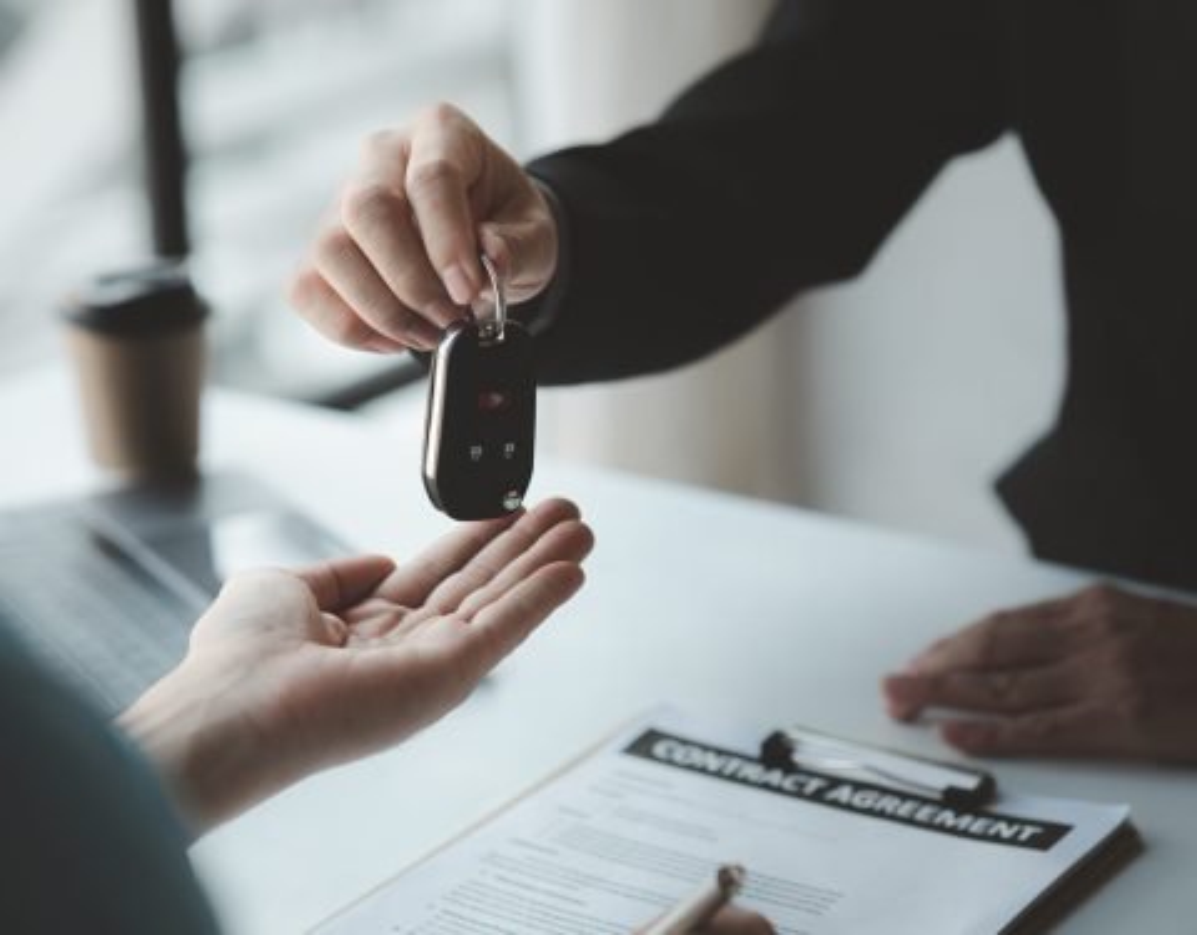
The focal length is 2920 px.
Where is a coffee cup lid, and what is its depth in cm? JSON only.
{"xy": [138, 302], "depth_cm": 163.4}
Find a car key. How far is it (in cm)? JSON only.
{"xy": [482, 415], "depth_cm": 117.4}
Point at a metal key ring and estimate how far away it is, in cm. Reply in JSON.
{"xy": [499, 305], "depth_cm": 118.5}
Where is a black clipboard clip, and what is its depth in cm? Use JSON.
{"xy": [879, 766], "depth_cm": 126.0}
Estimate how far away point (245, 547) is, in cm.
152.7
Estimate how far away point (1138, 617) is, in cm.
135.4
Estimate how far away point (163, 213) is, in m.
2.19
